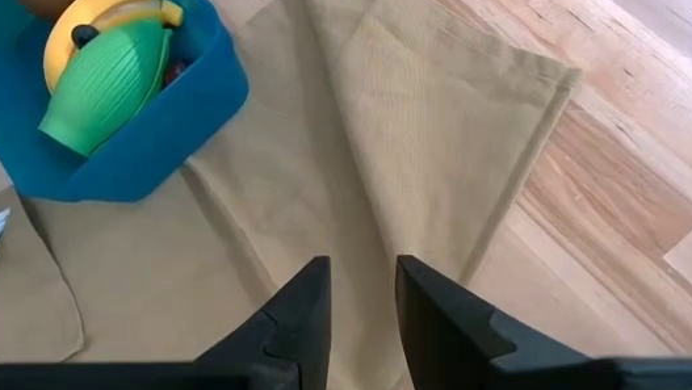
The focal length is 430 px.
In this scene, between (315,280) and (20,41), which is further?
(20,41)

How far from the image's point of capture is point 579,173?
0.236m

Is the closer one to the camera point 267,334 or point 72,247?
point 267,334

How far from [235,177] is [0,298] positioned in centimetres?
16.7

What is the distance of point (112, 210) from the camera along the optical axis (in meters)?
0.254

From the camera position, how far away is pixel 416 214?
237mm

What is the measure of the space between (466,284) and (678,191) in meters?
0.121

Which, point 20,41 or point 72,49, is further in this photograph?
point 20,41

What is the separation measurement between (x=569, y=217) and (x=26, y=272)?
1.046 ft

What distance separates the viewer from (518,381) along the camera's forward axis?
51mm

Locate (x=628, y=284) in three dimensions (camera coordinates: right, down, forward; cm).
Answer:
(14.5, 4.6, 22.4)

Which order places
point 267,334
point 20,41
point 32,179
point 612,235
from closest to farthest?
point 267,334, point 32,179, point 612,235, point 20,41

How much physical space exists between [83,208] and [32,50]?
0.417 ft

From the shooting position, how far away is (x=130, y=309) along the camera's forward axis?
0.801 ft

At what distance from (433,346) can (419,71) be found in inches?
7.87

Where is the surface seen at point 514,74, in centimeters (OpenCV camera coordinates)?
(9.5, -6.9, 24.7)

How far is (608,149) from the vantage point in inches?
9.32

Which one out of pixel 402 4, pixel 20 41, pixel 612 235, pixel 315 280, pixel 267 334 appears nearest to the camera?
pixel 267 334

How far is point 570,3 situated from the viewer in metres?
0.254

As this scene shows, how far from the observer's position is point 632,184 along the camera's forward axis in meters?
0.232

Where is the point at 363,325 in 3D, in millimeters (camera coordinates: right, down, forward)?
(9, 71, 232)

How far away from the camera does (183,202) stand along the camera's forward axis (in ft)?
0.835

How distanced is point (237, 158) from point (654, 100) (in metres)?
0.237
